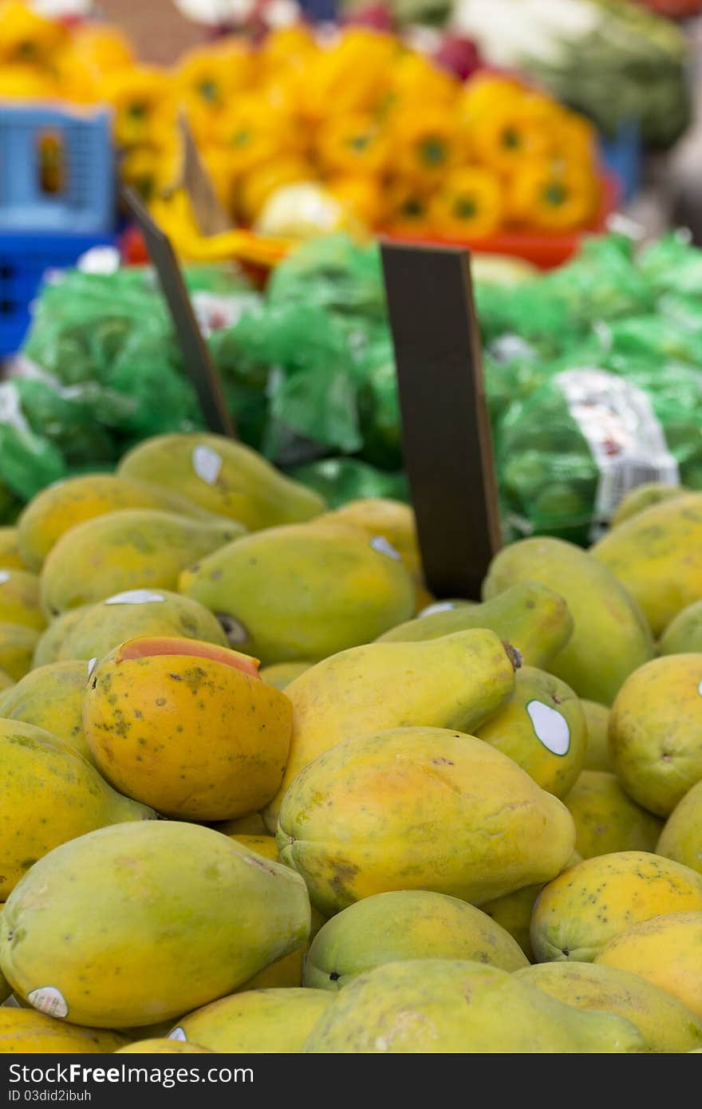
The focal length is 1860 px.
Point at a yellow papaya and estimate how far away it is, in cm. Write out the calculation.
Location: (460, 1016)
Edges: (327, 1009), (636, 1029)
Size in the image = √((636 − 327)² + (1029 − 1009)²) = 310 px
Actual size ≈ 17.5 cm
Distance from the camera = focal length × actual size ÷ size in the image = 1860 × 17.5 ÷ 310 = 105.0 cm
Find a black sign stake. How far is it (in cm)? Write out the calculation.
Location: (445, 416)
Edges: (421, 246), (465, 596)
Size in the image = √((465 − 421)² + (596 − 246)²) = 353 px
Actual size ≈ 28.6 cm
Distance from the camera = focal length × actual size ÷ size in the image = 1860 × 28.6 ÷ 353 = 150.7 cm
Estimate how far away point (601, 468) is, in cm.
172.4
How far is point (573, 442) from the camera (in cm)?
175.1
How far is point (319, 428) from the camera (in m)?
1.845
